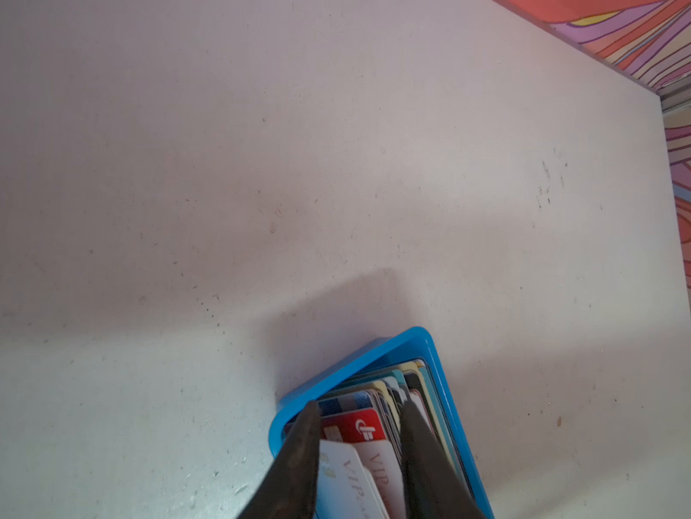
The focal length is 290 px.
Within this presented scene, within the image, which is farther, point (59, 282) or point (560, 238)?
point (560, 238)

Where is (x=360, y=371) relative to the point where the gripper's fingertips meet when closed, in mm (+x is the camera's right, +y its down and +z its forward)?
(5, 10, 69)

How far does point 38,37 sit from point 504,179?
31.5 centimetres

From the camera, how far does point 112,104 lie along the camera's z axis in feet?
0.496

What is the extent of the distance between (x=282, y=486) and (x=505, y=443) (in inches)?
9.28

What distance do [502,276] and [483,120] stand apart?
0.133m

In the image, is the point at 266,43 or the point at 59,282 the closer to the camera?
the point at 59,282

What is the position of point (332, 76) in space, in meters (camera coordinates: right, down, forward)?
(-0.009, -0.119, 0.201)

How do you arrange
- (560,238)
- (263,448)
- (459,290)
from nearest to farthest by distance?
(263,448) → (459,290) → (560,238)

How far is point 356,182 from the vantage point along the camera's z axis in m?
0.199

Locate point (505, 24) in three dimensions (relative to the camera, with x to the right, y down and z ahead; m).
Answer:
(0.164, -0.225, 0.284)

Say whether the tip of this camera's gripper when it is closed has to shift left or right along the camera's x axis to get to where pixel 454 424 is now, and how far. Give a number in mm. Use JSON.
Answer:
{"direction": "right", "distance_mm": 58}

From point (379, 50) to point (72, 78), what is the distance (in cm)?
18.8

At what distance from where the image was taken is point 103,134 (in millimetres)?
149

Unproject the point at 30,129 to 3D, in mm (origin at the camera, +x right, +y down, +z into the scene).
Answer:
(-143, -55, 138)

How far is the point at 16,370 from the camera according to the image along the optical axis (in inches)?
5.09

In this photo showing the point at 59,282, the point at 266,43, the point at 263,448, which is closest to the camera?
the point at 59,282

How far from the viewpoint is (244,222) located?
169 mm

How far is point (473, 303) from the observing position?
228 millimetres

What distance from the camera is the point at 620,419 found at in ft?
0.949

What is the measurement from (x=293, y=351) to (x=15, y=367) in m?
0.116

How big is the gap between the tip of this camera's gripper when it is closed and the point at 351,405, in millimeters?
54

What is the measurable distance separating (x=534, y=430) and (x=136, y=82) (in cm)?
36.0

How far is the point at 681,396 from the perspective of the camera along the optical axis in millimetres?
344

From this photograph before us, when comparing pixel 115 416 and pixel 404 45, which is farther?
pixel 404 45

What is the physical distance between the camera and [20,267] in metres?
0.133

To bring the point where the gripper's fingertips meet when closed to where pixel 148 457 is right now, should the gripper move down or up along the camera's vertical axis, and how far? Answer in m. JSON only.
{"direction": "down", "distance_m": 0.038}
